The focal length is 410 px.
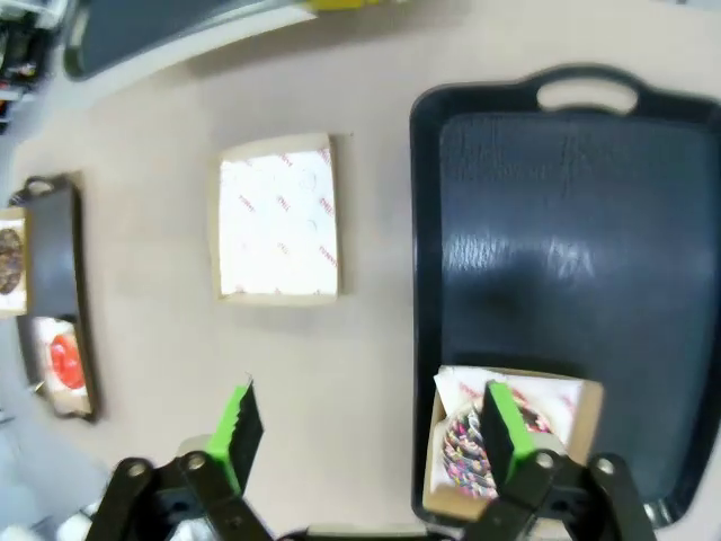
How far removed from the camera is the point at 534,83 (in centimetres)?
26.3

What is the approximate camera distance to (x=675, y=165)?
25.2 cm

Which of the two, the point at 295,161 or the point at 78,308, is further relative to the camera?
the point at 78,308

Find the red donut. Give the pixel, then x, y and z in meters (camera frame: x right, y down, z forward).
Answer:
(63, 361), at (-0.465, 0.126, 0.509)

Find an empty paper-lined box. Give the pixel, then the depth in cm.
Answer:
(278, 220), 38.1 cm

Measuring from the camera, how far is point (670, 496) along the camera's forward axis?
27.9 cm

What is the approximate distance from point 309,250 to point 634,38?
1.164 feet

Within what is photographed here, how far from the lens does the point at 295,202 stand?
37.3 centimetres

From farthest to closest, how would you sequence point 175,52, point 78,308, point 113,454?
point 113,454 > point 78,308 > point 175,52

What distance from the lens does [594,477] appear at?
7.8 cm

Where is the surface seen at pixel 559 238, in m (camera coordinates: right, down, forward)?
(0.156, -0.033, 0.295)

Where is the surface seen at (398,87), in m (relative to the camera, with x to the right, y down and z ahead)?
(0.032, -0.167, 0.326)

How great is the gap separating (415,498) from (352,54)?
417mm

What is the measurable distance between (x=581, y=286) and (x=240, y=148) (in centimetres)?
34.1

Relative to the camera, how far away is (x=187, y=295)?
43.6cm

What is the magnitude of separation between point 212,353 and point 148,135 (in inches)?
10.87

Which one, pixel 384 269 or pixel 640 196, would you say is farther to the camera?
pixel 384 269

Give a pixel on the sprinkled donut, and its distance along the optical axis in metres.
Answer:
(463, 448), 0.306 metres

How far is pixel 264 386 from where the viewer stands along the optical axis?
417 mm

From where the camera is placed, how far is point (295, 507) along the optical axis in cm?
43.2
